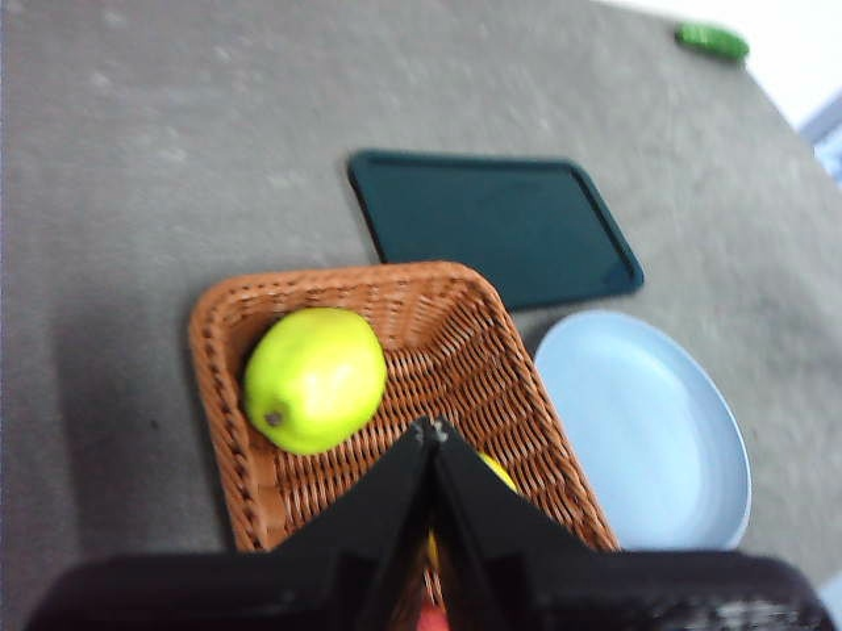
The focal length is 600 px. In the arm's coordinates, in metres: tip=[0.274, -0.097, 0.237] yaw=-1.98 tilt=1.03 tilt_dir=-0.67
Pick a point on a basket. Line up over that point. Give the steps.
Basket: at (454, 349)
Spot straight below the gripper: (256, 613)
Gap right in the picture ≈ 0.103 m
Gap up in the picture ≈ 0.168 m
Picture right, in the arm's axes = (cos(yaw), sin(yaw)) = (cos(-1.98), sin(-1.98)) = (-0.398, -0.917)
Picture up, in the arm's axes = (-sin(yaw), cos(yaw)) = (0.917, -0.398)
Move = gap right × picture right + gap up × picture up = 0.103 × (-0.398, -0.917) + 0.168 × (0.917, -0.398) = (0.113, -0.161) m
New position = tip + move = (0.274, -0.097) + (0.113, -0.161) = (0.387, -0.258) m
Distance to move = √(0.113² + (-0.161)²) = 0.197 m
Lined up before the move (within 0.02 m)? 0.197 ≥ 0.02, so no
